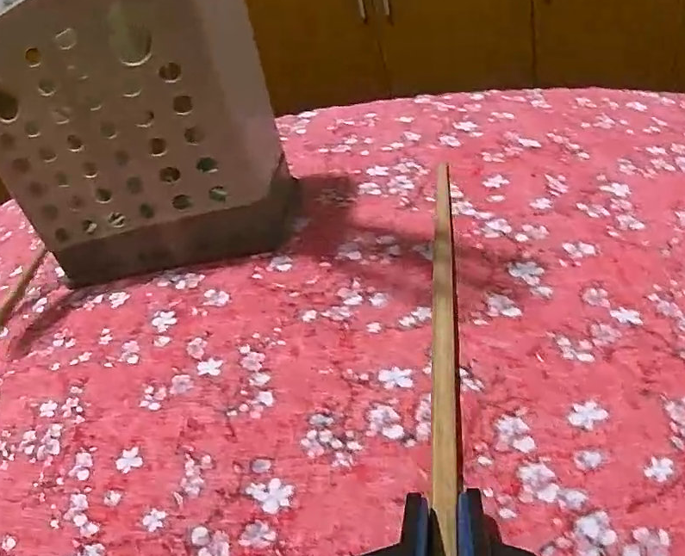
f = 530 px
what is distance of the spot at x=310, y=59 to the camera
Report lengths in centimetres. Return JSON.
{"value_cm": 129.4}
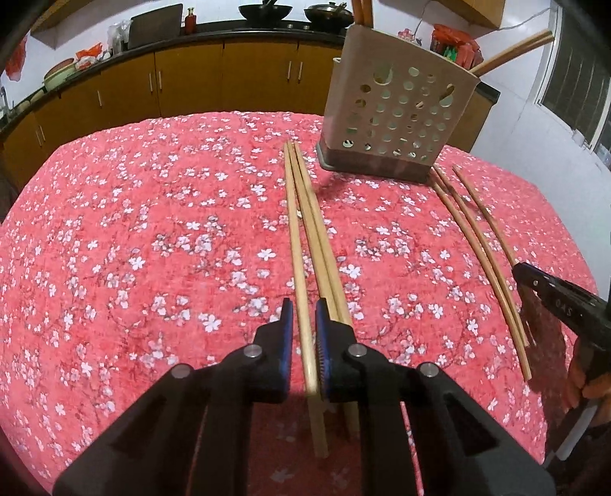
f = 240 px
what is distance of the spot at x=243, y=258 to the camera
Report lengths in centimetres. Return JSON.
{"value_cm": 14.9}
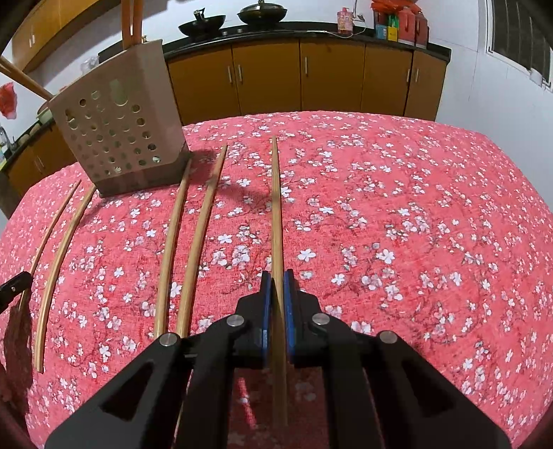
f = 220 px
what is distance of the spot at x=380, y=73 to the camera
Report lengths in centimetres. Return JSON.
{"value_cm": 105.8}
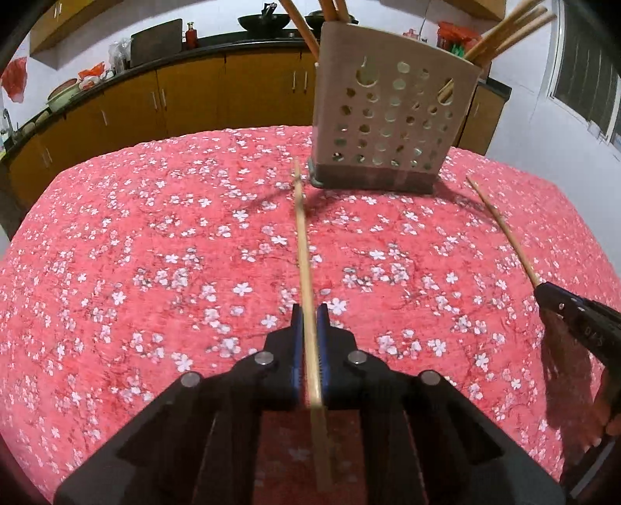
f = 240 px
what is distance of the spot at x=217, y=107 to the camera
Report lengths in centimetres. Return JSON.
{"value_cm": 104.5}
